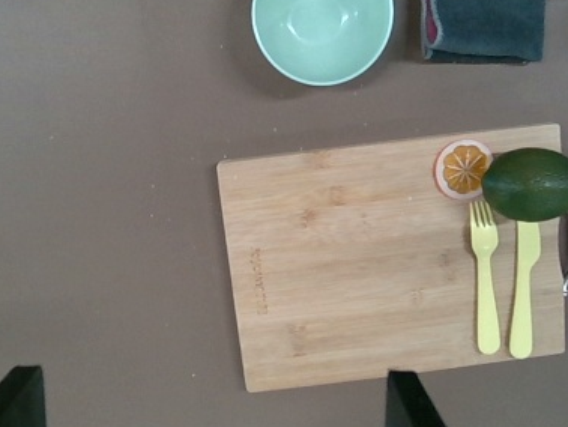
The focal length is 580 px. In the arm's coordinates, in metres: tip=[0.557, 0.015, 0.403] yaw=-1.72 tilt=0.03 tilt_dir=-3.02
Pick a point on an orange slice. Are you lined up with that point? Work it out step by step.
Orange slice: at (463, 161)
Where the gripper would land: (240, 177)
Gap right in the picture ≈ 0.210 m
Gap up in the picture ≈ 0.013 m
Picture right, in the arm's axes = (cos(yaw), sin(yaw)) = (cos(-1.72), sin(-1.72)) = (-0.149, -0.989)
Picture up, in the arm's axes = (-sin(yaw), cos(yaw)) = (0.989, -0.149)
Move = gap right × picture right + gap up × picture up = 0.210 × (-0.149, -0.989) + 0.013 × (0.989, -0.149) = (-0.018, -0.210) m
Target = tip + move = (0.557, 0.015) + (-0.018, -0.210) = (0.539, -0.195) m
Length of the move = √((-0.018)² + (-0.210)²) = 0.211 m
Lined up (within 0.02 m)? 0.211 ≥ 0.02, so no
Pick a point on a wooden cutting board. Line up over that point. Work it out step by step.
Wooden cutting board: at (353, 263)
Where the gripper would land: (240, 177)
Gap right in the picture ≈ 0.109 m
Gap up in the picture ≈ -0.087 m
Picture right, in the arm's axes = (cos(yaw), sin(yaw)) = (cos(-1.72), sin(-1.72)) = (-0.149, -0.989)
Picture up, in the arm's axes = (-sin(yaw), cos(yaw)) = (0.989, -0.149)
Move = gap right × picture right + gap up × picture up = 0.109 × (-0.149, -0.989) + (-0.087) × (0.989, -0.149) = (-0.102, -0.095) m
Target = tip + move = (0.557, 0.015) + (-0.102, -0.095) = (0.455, -0.080) m
Length of the move = √((-0.102)² + (-0.095)²) = 0.139 m
Lined up before the move (within 0.02 m)? 0.139 ≥ 0.02, so no
